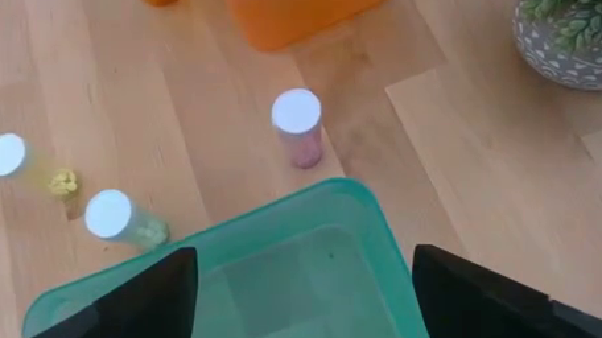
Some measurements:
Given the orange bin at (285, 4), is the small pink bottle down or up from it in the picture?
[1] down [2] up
[1]

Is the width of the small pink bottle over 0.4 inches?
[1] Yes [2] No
[1]

